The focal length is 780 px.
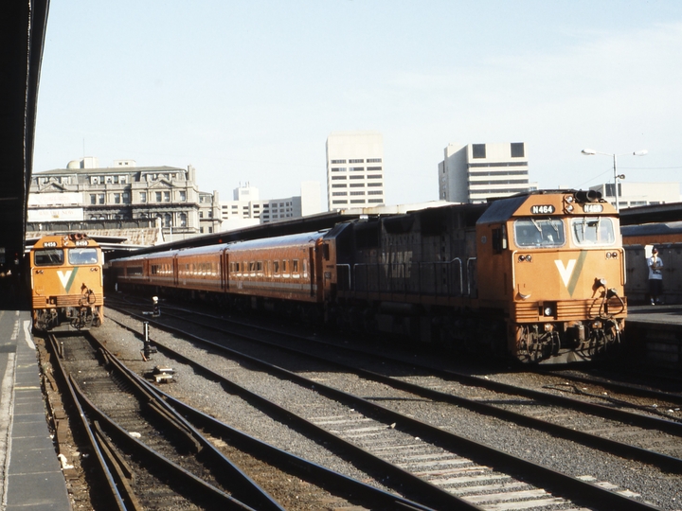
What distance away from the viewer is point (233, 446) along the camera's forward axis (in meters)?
9.79

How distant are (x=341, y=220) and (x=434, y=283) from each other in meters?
12.6

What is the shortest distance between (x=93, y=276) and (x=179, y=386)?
11.5 m

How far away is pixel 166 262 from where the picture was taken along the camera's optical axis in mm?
50228

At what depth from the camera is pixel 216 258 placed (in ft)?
125

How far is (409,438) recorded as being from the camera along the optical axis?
31.6 feet

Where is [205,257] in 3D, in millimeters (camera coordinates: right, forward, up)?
(-7013, 40147, -122)

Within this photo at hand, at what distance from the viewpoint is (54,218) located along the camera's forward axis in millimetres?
65848

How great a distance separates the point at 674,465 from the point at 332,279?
16.1 meters

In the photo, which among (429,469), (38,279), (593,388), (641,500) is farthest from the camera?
(38,279)

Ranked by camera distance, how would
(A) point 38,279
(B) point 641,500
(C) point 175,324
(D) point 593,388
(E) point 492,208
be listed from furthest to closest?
(C) point 175,324 > (A) point 38,279 > (E) point 492,208 > (D) point 593,388 > (B) point 641,500

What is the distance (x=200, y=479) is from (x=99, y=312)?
18.6m

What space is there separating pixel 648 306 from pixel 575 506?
15.8 meters

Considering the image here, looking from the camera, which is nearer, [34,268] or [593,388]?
[593,388]

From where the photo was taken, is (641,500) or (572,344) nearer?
(641,500)

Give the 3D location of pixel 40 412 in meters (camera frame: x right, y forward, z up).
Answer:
(-3.96, 10.27, -2.07)

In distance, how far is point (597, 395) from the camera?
39.2 feet

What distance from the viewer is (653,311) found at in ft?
59.7

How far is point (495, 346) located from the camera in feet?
49.1

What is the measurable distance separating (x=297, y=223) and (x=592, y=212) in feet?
71.2

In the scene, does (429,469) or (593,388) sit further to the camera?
(593,388)

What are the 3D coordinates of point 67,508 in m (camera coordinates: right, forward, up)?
(-2.16, 6.16, -2.00)

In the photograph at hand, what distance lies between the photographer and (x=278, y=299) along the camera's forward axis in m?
29.9
